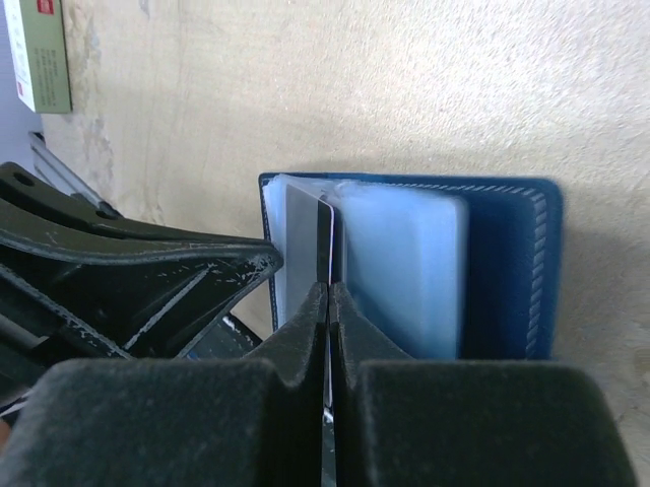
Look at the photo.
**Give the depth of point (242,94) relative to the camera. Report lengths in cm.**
20.9 cm

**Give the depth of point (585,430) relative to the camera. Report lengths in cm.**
3.1 cm

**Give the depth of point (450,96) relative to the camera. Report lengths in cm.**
13.2 cm

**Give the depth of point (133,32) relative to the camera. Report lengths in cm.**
28.2 cm

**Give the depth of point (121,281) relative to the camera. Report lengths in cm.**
16.7 cm

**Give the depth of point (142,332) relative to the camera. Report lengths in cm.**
17.6 cm

